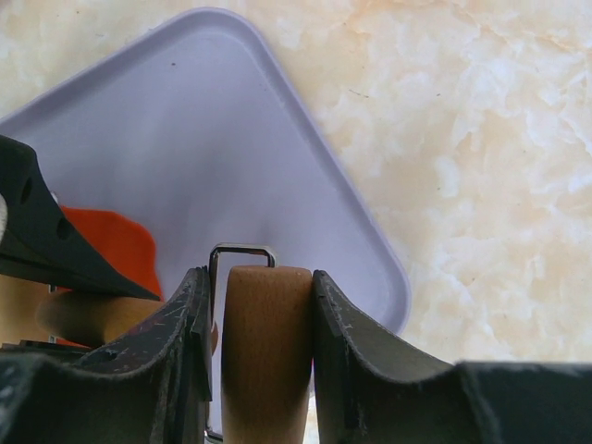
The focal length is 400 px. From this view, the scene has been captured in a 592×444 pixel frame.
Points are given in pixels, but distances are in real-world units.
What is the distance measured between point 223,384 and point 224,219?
4.91 inches

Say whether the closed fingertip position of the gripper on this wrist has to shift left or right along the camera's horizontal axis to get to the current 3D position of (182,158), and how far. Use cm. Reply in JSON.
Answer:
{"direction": "left", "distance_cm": 5.5}

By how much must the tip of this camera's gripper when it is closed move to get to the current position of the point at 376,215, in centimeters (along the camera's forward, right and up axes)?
(9.5, 5.9, 2.6)

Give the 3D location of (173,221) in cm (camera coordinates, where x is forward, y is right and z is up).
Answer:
(22.9, -7.1, 0.0)

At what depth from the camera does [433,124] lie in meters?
0.25

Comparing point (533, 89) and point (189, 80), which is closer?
point (189, 80)

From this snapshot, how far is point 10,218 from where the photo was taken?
0.10 m

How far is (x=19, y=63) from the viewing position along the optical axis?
0.22m

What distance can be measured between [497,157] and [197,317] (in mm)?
222

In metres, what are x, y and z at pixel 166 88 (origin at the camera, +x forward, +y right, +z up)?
(0.230, -0.076, 0.078)

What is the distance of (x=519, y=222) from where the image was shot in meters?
0.25

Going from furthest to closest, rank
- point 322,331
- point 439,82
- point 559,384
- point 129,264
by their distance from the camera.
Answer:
point 439,82 > point 129,264 > point 322,331 > point 559,384

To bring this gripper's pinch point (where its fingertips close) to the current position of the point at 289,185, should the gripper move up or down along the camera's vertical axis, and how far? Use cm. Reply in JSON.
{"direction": "up", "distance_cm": 4.3}

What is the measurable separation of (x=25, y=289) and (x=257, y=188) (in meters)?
0.13

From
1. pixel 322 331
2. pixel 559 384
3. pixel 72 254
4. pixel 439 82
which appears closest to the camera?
pixel 559 384

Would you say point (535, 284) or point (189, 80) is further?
point (535, 284)

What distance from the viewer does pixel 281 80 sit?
0.760 ft

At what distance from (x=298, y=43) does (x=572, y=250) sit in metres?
0.21

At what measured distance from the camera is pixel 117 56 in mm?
225

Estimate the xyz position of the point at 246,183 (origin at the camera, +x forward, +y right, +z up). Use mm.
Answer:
(234, -29, 22)

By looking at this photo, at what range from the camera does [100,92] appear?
0.23 metres

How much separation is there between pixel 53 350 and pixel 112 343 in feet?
0.24

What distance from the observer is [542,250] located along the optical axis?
0.25m

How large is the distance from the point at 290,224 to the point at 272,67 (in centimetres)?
9.2

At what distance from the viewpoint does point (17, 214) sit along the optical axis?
4.01 inches

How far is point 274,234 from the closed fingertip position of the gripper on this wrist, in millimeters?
88

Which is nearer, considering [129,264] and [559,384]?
[559,384]
